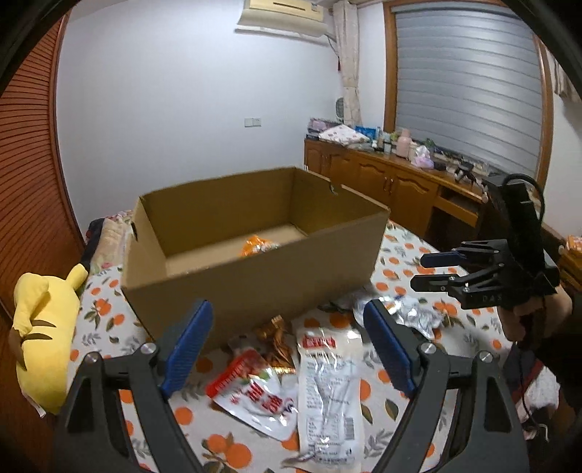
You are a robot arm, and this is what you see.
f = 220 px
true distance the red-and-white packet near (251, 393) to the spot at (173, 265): 26.1 centimeters
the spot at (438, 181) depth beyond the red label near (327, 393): 93.8 centimeters
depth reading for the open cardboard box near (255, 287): 20.2 centimeters
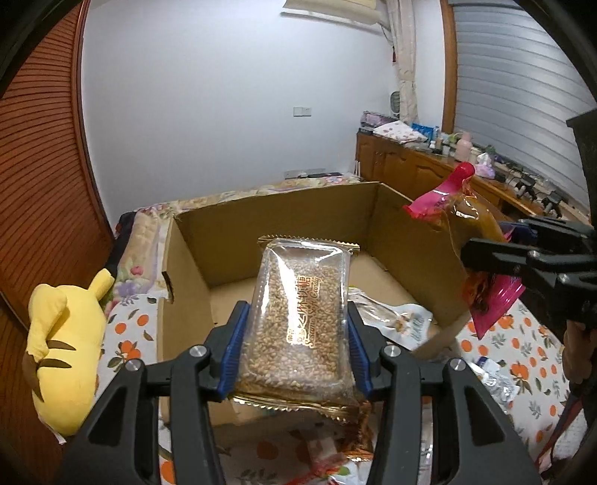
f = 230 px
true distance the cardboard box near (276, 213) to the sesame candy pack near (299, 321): 21.3 centimeters
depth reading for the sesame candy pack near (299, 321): 10.4 centimeters
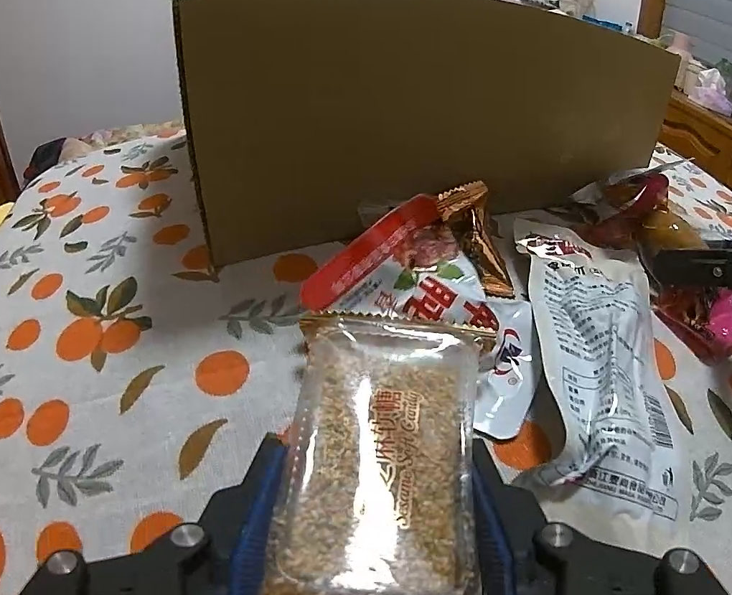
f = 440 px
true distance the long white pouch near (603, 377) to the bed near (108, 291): 21.3 centimeters
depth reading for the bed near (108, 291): 18.6 centimeters
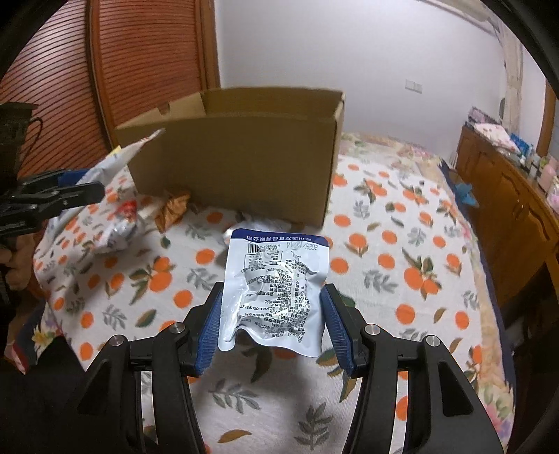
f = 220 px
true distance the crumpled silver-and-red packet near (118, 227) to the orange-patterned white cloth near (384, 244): 32.6 centimeters
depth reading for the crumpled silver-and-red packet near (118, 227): 22.8 centimeters
